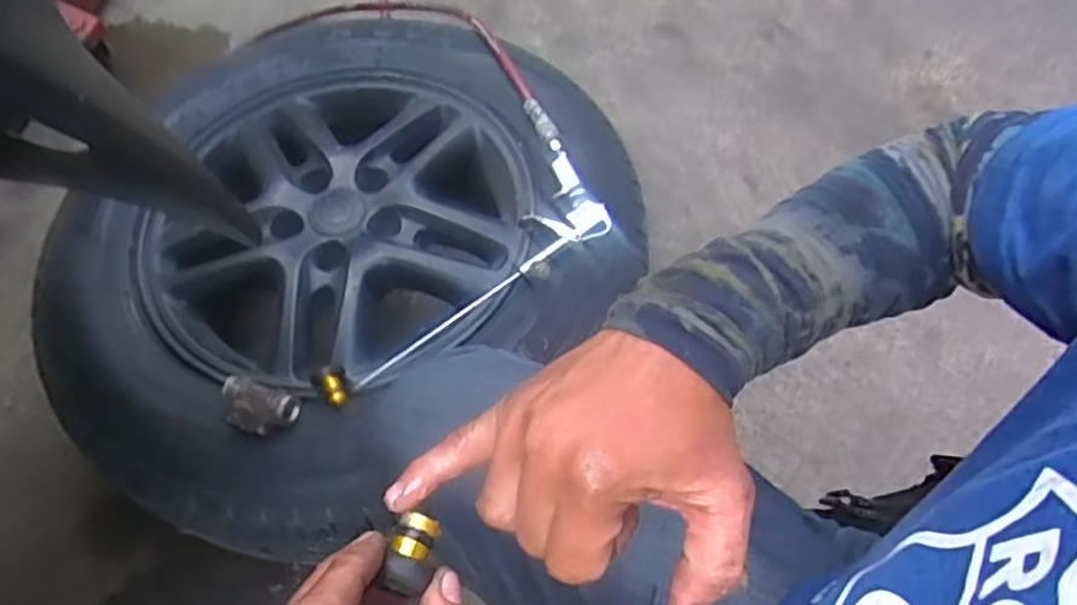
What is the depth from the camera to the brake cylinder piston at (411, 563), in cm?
30.6
